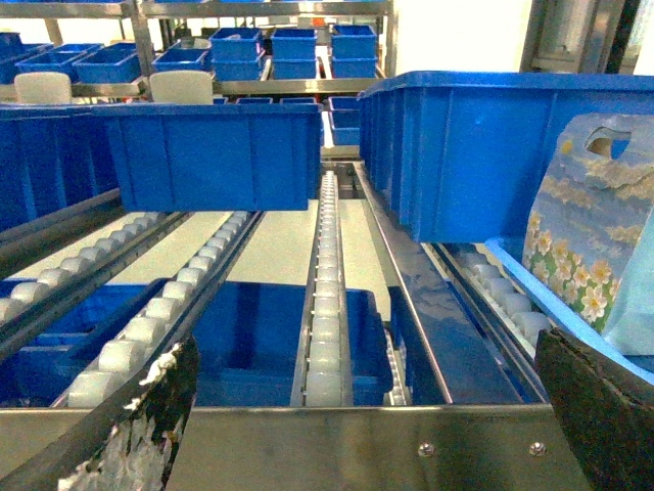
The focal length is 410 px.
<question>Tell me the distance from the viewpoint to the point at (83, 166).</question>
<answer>Maybe 0.651 m.</answer>
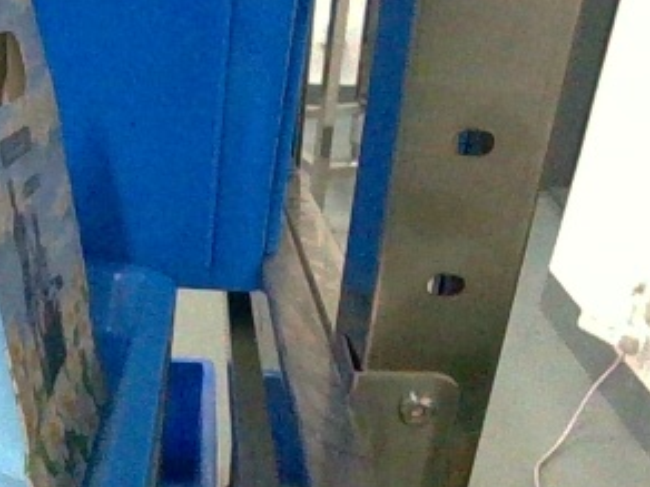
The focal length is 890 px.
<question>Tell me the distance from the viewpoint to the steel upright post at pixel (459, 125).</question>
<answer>Maybe 0.308 m.</answer>
